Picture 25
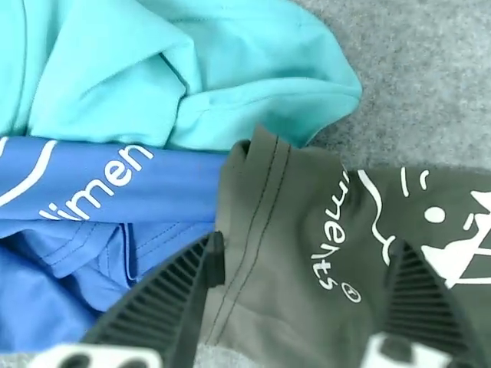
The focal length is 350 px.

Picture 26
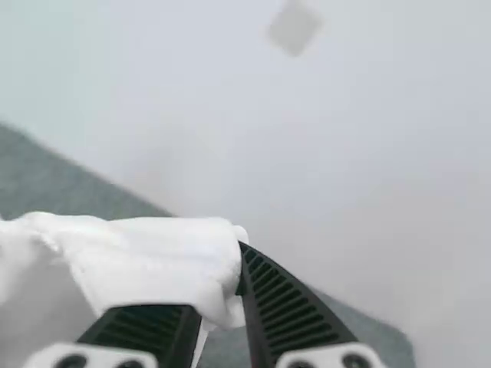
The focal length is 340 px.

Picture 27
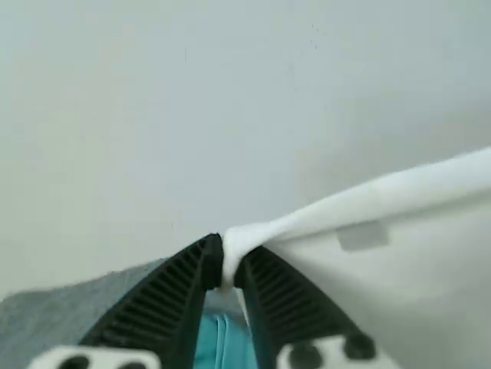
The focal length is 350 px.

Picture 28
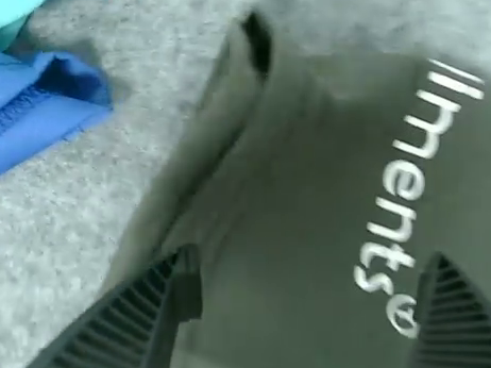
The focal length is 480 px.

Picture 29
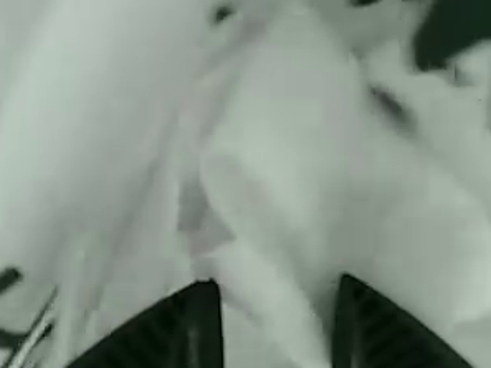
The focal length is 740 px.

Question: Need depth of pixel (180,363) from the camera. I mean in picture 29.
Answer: About 4.5 inches

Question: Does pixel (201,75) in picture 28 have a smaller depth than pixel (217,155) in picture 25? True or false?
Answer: True

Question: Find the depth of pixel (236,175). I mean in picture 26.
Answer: About 23.2 inches

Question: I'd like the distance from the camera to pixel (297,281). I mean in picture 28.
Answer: About 5.9 inches

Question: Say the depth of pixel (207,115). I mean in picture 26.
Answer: About 21.5 inches

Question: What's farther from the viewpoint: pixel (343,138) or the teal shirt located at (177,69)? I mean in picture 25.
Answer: Pixel (343,138)

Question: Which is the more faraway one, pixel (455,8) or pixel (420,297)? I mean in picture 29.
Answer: Pixel (420,297)

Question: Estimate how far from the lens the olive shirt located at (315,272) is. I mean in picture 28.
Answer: About 6.0 inches

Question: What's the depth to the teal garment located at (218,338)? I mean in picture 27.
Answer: About 10.9 inches

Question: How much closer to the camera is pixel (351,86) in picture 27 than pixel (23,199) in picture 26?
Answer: 6.9 inches

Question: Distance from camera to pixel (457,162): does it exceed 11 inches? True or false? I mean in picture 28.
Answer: False

